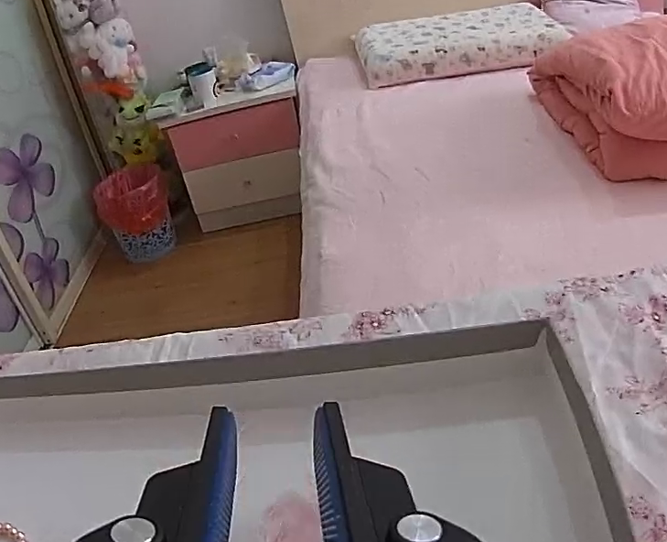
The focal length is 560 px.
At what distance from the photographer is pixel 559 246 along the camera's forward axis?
85.2cm

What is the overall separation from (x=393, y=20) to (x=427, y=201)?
1138 millimetres

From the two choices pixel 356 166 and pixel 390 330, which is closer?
pixel 390 330

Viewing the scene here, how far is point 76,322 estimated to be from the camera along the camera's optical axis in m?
1.688

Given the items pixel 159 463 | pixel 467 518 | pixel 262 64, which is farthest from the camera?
pixel 262 64

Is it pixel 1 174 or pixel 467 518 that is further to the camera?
pixel 1 174

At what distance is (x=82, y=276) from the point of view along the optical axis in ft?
6.165

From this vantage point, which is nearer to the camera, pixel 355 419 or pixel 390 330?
pixel 355 419

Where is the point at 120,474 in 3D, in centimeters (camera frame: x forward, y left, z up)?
(24.4, 10.0, -9.8)

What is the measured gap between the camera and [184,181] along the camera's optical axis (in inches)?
79.70

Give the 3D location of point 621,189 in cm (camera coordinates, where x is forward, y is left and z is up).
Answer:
(94.8, -53.9, 15.0)

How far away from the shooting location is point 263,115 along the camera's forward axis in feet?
5.804

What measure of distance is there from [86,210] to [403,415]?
202.7cm

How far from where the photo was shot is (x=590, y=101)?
1034mm

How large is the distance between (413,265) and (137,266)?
1.305 m

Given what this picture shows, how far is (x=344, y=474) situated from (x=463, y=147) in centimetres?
116.6

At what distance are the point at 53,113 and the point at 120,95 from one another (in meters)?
0.266

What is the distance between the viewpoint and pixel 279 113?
1.765 meters

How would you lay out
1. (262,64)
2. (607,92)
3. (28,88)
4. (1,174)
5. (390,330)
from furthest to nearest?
(262,64) → (28,88) → (1,174) → (607,92) → (390,330)

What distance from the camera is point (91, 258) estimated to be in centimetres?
196.5

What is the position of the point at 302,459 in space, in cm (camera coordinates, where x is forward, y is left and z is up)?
(23.7, 1.3, -8.2)

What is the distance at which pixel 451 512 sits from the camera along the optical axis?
0.665 ft

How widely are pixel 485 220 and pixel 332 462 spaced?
0.898 meters
